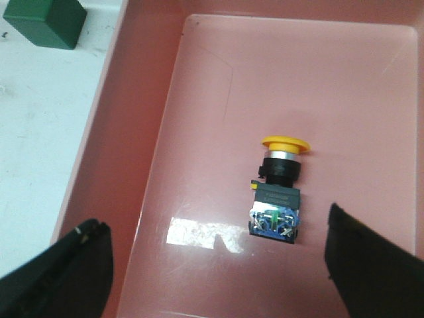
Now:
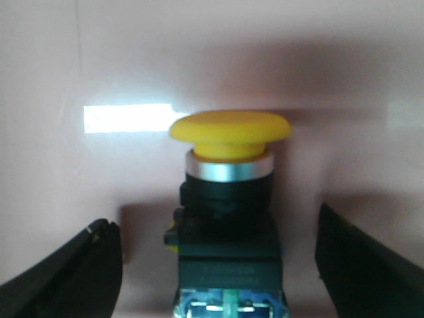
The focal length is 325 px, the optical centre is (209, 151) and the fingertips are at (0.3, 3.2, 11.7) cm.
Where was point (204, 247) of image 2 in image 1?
[268, 185]
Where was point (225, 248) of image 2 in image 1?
[277, 187]
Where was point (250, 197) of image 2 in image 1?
[291, 167]
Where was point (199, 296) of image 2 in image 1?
[262, 207]
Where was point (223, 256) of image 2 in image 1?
[275, 190]
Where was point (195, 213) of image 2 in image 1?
[265, 174]
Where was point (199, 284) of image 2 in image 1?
[263, 200]
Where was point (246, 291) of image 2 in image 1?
[283, 207]
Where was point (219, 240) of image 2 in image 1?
[275, 184]
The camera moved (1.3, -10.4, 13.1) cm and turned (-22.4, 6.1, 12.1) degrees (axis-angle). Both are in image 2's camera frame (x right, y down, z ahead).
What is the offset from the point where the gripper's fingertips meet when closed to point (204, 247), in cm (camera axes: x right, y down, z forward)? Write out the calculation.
Match in image 1: (268, 185)
Lens distortion: small
Corrected for the turn = (268, 185) rotated by (22.4, -6.1, -12.1) degrees = (227, 46)
Disparity in y = 46 - 247 = -201 px
Pixels from centre = 46 - 151 = -105 px
Depth = (focal length * move down - pixels from centre * move ahead) / disparity = (325 * (-10.4) - (-105) * 13.1) / (-201) = (-3380 - (-1375.5)) / (-201) = -2004.5 / (-201) = 10.0 cm
Right of the camera = (x - centre x) * depth / focal length = (204 - 209) * 10.0 / 325 = -0.2 cm
Down from the camera = (y - centre y) * depth / focal length = (247 - 151) * 10.0 / 325 = 3.0 cm
From the fingertips = (right, down, depth) - fingertips = (-0.2, 3.0, 10.0) - (0.3, 3.2, 11.7) = (-0.5, -0.2, -1.7) cm
If I closed now, would that point be between the fingertips? yes
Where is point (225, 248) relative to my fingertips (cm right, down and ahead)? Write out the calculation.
Match in image 1: (277, 187)
Lens distortion: small
Corrected for the turn = (277, 187) rotated by (22.4, -6.1, -12.1) degrees = (236, 47)
Disparity in y = 47 - 248 = -201 px
Pixels from centre = 47 - 151 = -104 px
Depth = (focal length * move down - pixels from centre * move ahead) / disparity = (325 * (-10.4) - (-104) * 13.1) / (-201) = (-3380 - (-1362.4)) / (-201) = -2017.6 / (-201) = 10.0 cm
Right of the camera = (x - centre x) * depth / focal length = (225 - 209) * 10.0 / 325 = 0.5 cm
Down from the camera = (y - centre y) * depth / focal length = (248 - 151) * 10.0 / 325 = 3.0 cm
From the fingertips = (right, down, depth) - fingertips = (0.5, 3.0, 10.0) - (0.3, 3.2, 11.7) = (0.2, -0.2, -1.7) cm
If I closed now, would that point be between the fingertips? yes
